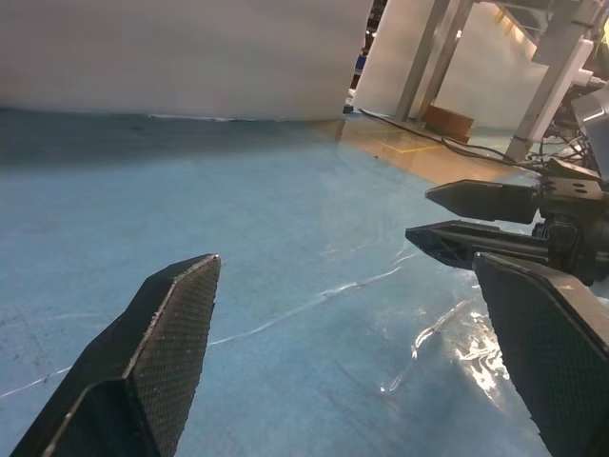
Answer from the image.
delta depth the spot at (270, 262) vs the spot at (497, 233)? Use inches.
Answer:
3
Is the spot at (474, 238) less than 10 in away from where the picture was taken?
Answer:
Yes.
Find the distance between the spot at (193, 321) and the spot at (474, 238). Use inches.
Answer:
7
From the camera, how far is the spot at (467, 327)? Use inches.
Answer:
10
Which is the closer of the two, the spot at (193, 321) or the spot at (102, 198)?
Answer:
spot at (193, 321)
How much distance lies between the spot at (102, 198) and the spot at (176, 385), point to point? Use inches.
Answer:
12
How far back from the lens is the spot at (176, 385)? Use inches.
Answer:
3
